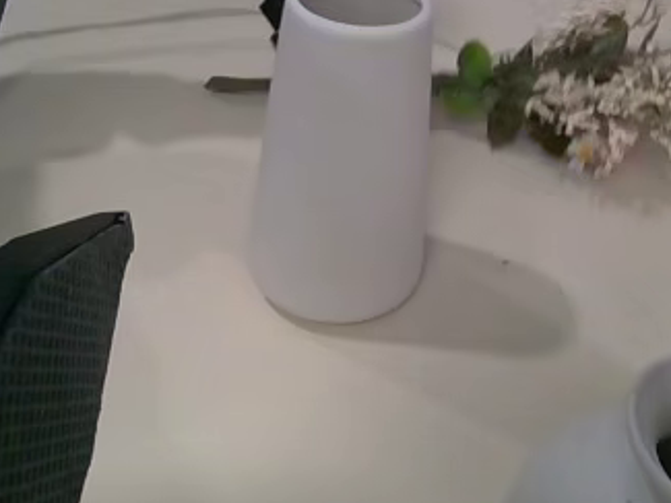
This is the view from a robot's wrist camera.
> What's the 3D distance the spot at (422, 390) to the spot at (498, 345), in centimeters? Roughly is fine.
about 4 cm
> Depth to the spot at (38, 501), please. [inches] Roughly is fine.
about 3 in
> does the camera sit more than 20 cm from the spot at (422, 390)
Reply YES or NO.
YES
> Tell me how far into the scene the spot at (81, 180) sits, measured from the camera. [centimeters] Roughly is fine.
about 43 cm
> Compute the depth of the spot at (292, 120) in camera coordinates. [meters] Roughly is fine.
about 0.30 m
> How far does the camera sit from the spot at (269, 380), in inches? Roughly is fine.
about 14 in
